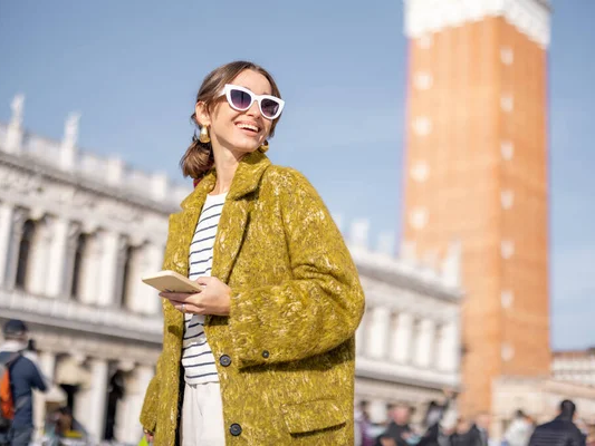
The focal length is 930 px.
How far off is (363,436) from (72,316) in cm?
1229

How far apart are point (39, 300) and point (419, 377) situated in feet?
60.4

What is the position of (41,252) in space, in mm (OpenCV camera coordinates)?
(-6706, 776, 24477)

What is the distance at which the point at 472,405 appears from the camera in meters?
40.4

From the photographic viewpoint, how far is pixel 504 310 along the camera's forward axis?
4067cm

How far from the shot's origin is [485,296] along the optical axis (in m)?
40.8

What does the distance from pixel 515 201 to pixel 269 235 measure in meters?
40.7

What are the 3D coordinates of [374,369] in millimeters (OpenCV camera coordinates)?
(2905, 5536, 35029)

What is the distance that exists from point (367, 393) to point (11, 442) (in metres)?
28.9

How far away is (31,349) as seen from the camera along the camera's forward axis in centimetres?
865

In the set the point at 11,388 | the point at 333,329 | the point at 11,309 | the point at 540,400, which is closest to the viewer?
the point at 333,329

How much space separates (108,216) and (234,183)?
23.8 m

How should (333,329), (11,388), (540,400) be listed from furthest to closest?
1. (540,400)
2. (11,388)
3. (333,329)

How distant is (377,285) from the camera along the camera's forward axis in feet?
117

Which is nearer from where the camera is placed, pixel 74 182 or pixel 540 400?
pixel 74 182

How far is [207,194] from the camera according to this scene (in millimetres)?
3059

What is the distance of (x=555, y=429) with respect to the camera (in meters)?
8.19

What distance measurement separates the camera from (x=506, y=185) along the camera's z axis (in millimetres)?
41729

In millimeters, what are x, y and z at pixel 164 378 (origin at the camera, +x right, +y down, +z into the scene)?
(-408, 478, 2861)

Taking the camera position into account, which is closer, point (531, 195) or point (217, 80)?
point (217, 80)

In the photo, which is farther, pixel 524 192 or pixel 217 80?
pixel 524 192

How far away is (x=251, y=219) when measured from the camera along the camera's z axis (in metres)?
2.73

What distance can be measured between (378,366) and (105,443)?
46.9 ft
